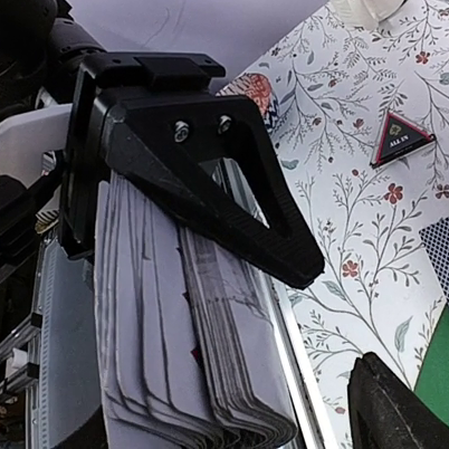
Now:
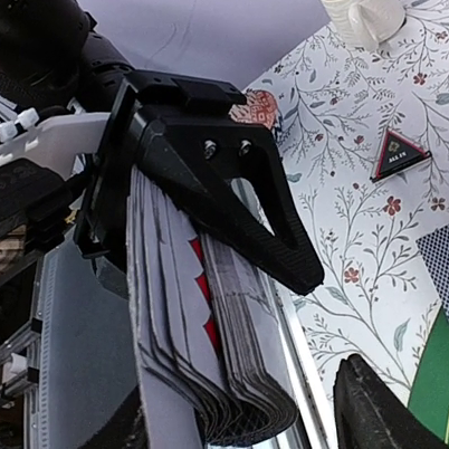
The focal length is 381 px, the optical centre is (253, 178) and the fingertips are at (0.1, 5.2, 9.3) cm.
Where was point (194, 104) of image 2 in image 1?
[161, 82]
